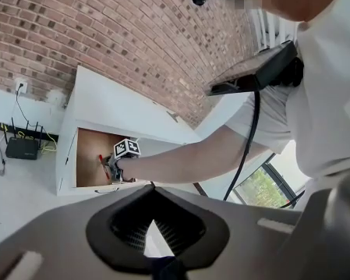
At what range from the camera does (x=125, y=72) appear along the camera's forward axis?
80.5cm

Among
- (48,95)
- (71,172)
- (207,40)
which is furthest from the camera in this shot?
(207,40)

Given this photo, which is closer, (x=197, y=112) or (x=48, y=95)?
(x=48, y=95)

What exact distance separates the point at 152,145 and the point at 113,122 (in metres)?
0.852

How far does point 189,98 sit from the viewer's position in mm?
1510

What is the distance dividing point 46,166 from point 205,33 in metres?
1.880

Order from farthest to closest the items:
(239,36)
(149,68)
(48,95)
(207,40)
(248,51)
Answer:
1. (248,51)
2. (239,36)
3. (207,40)
4. (149,68)
5. (48,95)

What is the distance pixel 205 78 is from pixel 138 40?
1.004 metres

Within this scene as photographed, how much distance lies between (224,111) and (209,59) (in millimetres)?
993

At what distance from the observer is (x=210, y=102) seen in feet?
6.175

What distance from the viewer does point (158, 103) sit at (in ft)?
4.153

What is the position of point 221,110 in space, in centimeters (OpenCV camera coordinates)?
(82.0, -50.6, 202.3)

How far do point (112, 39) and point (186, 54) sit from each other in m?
0.719

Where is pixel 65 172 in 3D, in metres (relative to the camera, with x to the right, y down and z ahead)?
(-0.522, 0.178, 0.420)

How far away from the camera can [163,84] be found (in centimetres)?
112.2

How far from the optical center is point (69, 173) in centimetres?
36.6

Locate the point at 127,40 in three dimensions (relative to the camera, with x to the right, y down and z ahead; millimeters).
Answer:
(-317, -722, 634)

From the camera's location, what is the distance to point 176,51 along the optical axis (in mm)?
920

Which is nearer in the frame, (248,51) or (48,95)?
(48,95)

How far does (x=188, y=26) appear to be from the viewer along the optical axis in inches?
31.09

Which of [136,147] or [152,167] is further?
[136,147]

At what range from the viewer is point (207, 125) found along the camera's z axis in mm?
2139

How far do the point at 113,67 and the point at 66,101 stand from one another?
471 millimetres
